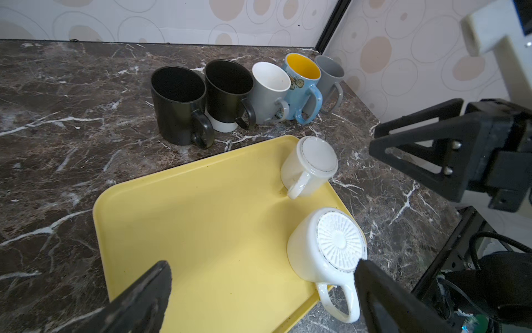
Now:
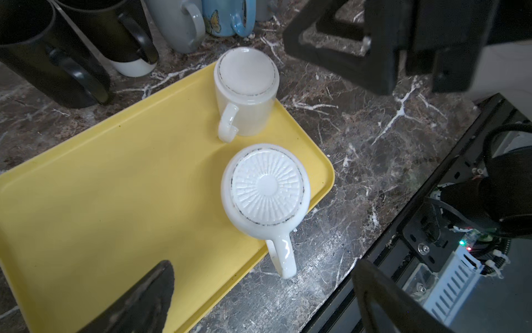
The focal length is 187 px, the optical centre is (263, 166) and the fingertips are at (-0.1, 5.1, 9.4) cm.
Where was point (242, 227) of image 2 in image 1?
[323, 269]
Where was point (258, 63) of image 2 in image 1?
[326, 150]
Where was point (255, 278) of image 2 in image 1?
[303, 325]
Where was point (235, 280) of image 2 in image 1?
[291, 323]
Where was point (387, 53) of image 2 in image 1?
[465, 181]
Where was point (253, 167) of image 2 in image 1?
[329, 223]
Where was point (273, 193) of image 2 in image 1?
[343, 247]
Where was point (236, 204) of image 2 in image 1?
[321, 250]
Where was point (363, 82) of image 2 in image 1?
[440, 190]
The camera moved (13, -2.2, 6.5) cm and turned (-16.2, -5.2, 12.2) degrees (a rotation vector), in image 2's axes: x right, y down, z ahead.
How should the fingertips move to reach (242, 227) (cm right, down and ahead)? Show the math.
Same point in image 1: (323, 269)
Lens distortion: small
With the camera's turn undone = (323, 269) rotated by (16.2, 5.2, -12.2) degrees = (350, 195)
Shift in x = 350 - 242 = 108 px
Pixels from centre = 350 - 263 = 87 px
Depth = (focal length * move right - pixels from centre * move ahead) / shift = (187 * 13 - 87 * 6.5) / 108 = (2431 - 565.5) / 108 = 1865.5 / 108 = 17.3 cm
Right of the camera ≈ -2.0 cm
Down from the camera ≈ 5.2 cm
From the fingertips = (right, down, depth) - fingertips = (-2.0, 5.2, 17.3) - (-0.1, 5.1, 9.4) = (-1.9, 0.1, 7.9) cm
If I closed now, would that point be between the fingertips? no
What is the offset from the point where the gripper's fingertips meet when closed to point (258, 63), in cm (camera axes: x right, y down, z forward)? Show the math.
Same point in image 1: (326, 150)
Lens distortion: small
With the camera's turn undone = (326, 150) rotated by (16.2, 5.2, -12.2) degrees = (340, 76)
Shift in x = 340 - 258 = 82 px
Pixels from centre = 340 - 263 = 77 px
Depth = (focal length * move right - pixels from centre * move ahead) / shift = (187 * 13 - 77 * 6.5) / 82 = (2431 - 500.5) / 82 = 1930.5 / 82 = 23.5 cm
Right of the camera ≈ -0.6 cm
Down from the camera ≈ -12.2 cm
From the fingertips = (right, down, depth) - fingertips = (-0.6, -12.2, 23.5) - (-0.1, 5.1, 9.4) = (-0.5, -17.3, 14.1) cm
If I closed now, would that point be between the fingertips? no
